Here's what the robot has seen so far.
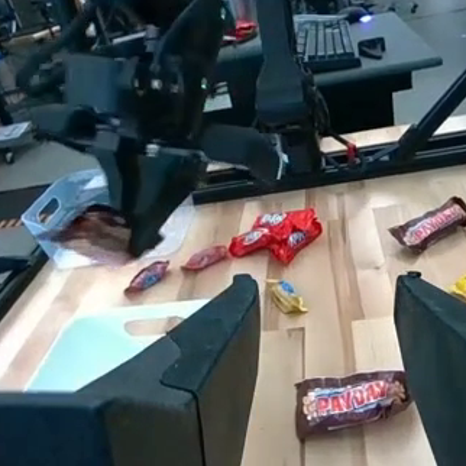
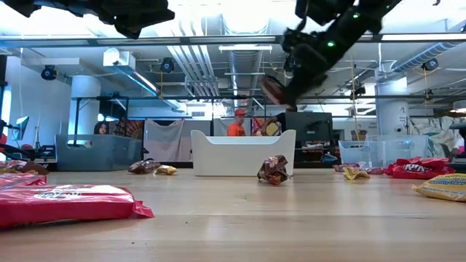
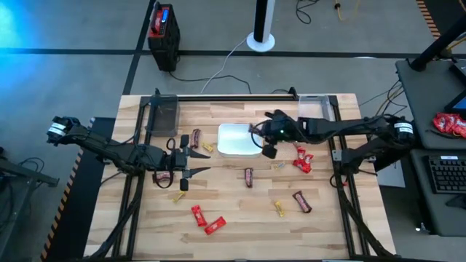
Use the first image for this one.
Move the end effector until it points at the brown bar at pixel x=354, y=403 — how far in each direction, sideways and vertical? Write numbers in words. right by thirty-seven millimetres, down by one hundred eighty-six millimetres
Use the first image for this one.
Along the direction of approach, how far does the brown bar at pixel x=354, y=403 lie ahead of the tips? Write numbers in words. one hundred seventy-one millimetres
